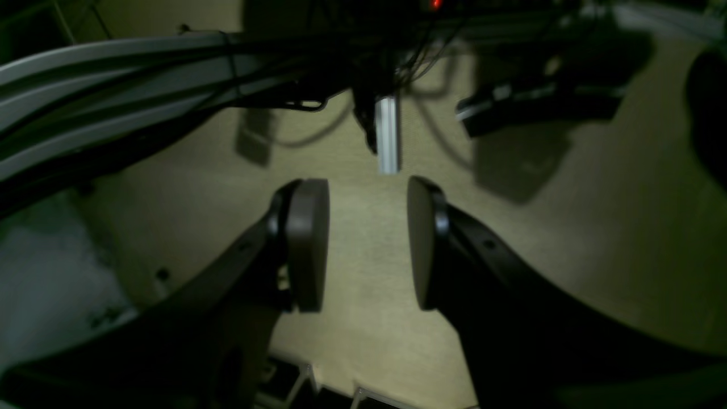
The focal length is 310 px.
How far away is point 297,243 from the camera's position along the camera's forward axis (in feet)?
0.276

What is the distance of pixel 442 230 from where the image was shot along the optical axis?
0.083 meters

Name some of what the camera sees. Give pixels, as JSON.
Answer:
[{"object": "small silver post", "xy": [388, 142]}, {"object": "tiny red light", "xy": [437, 5]}, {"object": "tan floor", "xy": [596, 227]}]
